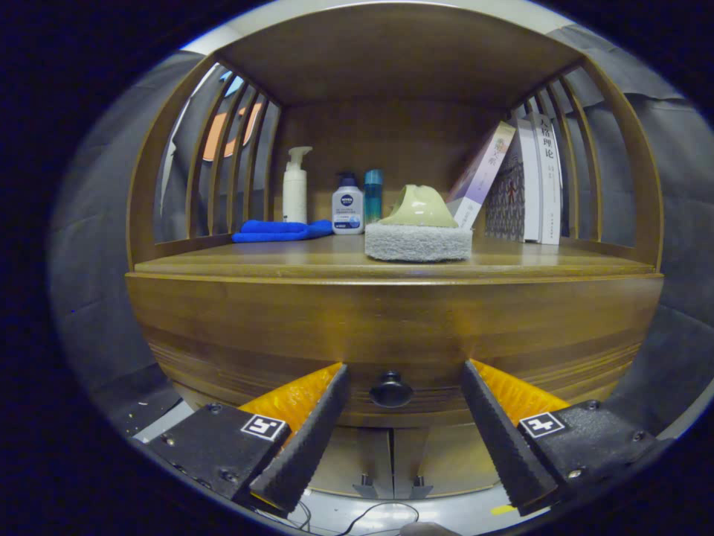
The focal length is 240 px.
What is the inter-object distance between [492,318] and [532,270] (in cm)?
4.0

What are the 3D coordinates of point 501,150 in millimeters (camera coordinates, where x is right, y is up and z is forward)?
(195, 197, 256)

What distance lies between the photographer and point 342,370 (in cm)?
13.3

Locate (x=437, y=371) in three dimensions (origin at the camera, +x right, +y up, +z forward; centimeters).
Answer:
(4.7, -7.3, 12.8)

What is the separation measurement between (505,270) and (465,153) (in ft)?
1.380

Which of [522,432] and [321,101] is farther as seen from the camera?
[321,101]

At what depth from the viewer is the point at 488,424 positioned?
2.85 inches

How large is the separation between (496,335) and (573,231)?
268 millimetres

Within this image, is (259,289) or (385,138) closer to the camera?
(259,289)

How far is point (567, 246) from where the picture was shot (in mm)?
231

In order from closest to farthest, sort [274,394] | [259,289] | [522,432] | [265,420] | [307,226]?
1. [522,432]
2. [265,420]
3. [274,394]
4. [259,289]
5. [307,226]

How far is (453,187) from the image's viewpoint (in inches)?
15.90

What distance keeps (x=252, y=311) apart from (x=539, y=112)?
47.3 cm

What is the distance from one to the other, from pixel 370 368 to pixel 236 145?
1.484 feet

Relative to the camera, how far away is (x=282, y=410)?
0.280 feet

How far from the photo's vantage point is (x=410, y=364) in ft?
0.425

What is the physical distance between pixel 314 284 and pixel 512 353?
0.130m

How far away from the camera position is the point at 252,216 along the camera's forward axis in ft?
1.399

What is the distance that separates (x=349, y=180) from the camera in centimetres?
43.3

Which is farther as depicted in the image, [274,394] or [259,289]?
[259,289]

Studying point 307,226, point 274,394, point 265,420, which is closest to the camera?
point 265,420

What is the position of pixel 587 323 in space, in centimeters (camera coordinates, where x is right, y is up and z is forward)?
(15.8, -4.6, 10.4)

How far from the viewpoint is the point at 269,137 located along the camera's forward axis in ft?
1.430
